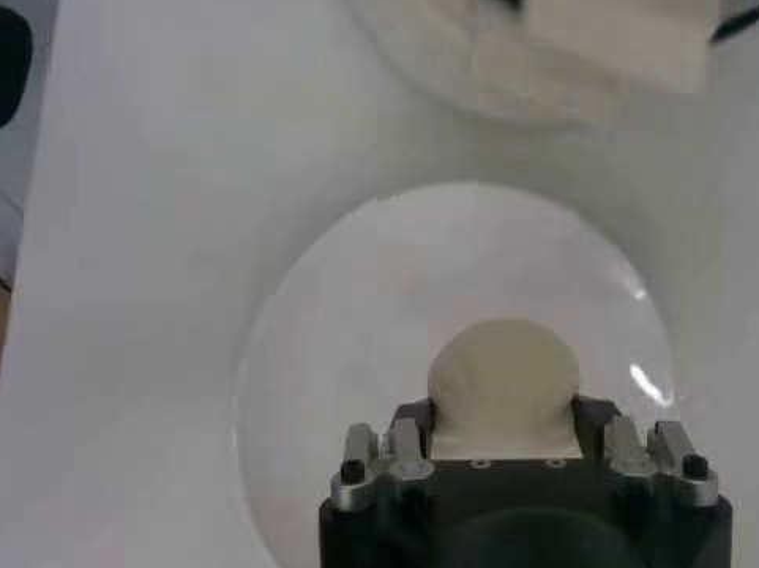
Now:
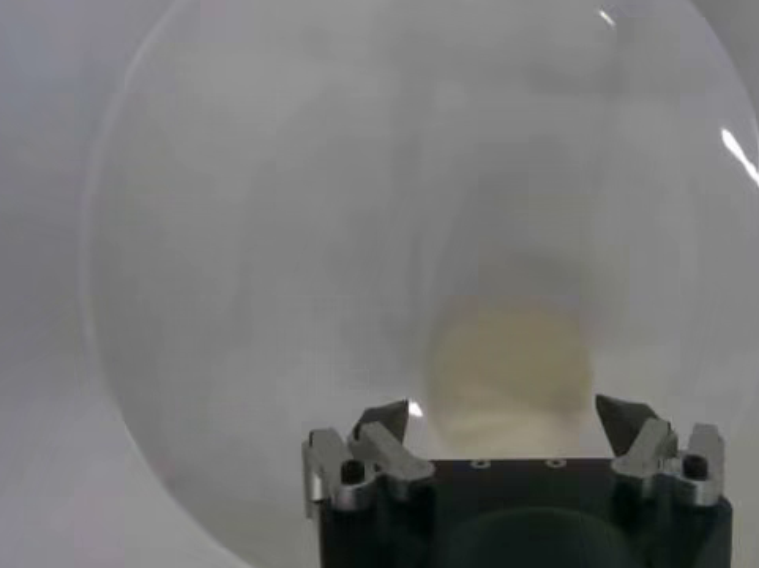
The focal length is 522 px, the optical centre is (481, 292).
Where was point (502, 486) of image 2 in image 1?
on the gripper
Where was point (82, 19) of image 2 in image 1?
[255, 243]
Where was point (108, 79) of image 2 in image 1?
[261, 276]
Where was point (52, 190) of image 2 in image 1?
[219, 336]
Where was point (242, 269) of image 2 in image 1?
[318, 393]
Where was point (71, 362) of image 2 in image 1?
[208, 440]
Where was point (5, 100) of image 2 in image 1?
[206, 286]
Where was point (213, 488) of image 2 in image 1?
[279, 532]
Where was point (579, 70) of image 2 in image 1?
[544, 283]
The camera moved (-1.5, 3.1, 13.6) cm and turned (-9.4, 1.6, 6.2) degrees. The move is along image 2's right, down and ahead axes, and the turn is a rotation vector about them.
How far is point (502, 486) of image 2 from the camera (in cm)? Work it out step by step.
Same point in image 1: it moves with the camera, so can't triangulate
Estimated depth ≈ 15.4 cm
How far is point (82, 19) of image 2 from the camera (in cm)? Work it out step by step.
Same point in image 1: (255, 243)
Lens distortion: small
Corrected for the turn = (255, 243) rotated by (9.4, -1.6, -6.2) degrees = (222, 180)
Shift in y = 180 - 19 = 161 px
Pixels from centre = 180 - 292 = -112 px
Depth = (focal length · move down - pixels from centre · move ahead) / shift = (522 · 3.1 - (-112) · 13.6) / 161 = (1618.2 - (-1523.2)) / 161 = 3141.4 / 161 = 19.5 cm
